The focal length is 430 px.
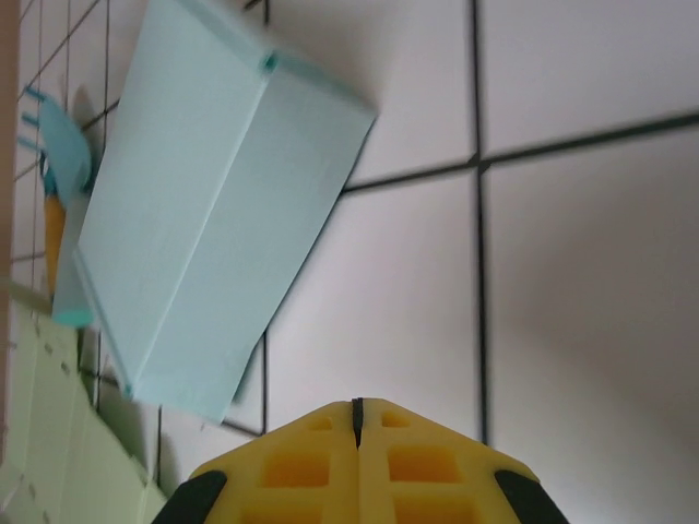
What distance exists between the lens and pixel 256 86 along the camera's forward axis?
0.128 m

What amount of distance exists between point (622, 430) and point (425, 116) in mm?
102

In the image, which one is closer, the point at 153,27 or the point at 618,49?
the point at 618,49

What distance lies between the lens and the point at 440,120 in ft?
0.441

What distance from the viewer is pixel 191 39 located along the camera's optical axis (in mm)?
155

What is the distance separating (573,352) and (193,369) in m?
0.143

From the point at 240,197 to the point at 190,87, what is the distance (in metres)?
0.047

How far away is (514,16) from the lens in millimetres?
120

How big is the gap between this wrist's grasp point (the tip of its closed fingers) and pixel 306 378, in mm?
80

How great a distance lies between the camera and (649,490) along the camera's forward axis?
9.5 cm

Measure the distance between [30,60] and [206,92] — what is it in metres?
0.507

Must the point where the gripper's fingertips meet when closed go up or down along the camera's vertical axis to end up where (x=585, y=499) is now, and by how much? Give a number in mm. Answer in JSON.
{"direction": "down", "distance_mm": 22}

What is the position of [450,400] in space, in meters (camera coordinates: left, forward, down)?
(-0.030, 0.129, 0.040)

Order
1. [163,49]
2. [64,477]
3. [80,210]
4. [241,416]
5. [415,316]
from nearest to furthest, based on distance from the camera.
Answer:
[415,316] → [163,49] → [241,416] → [80,210] → [64,477]

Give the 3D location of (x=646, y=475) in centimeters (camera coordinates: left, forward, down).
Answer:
(-6.7, 9.6, 4.7)

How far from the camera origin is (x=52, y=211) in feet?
1.164

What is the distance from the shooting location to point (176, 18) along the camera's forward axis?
0.164m

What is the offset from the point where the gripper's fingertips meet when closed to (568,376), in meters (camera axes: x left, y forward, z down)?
(-0.053, 0.014, -0.007)

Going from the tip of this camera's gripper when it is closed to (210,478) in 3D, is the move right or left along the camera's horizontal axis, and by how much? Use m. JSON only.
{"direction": "left", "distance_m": 0.022}

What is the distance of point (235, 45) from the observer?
0.136 metres

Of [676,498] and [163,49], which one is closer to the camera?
[676,498]

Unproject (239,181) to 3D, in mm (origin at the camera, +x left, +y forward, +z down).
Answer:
(36, 140, -28)

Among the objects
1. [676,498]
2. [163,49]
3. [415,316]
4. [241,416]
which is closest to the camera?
[676,498]

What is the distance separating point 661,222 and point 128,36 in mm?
344

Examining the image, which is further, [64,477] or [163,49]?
[64,477]

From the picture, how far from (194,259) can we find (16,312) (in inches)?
18.62

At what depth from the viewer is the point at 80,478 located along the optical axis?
0.332 meters
